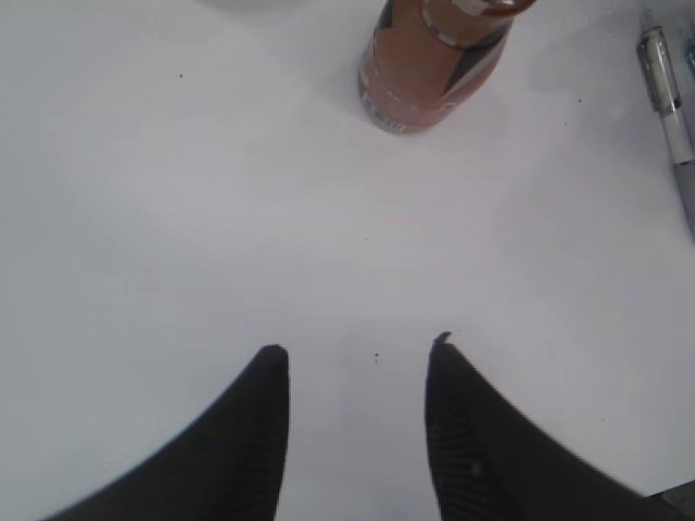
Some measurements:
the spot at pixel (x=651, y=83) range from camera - 12.9 in
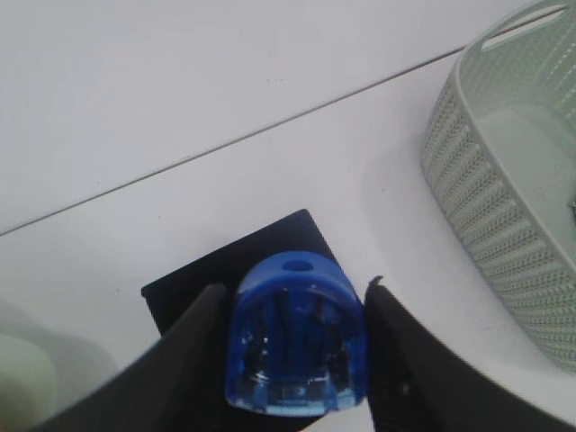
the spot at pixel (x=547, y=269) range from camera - 8.5 in
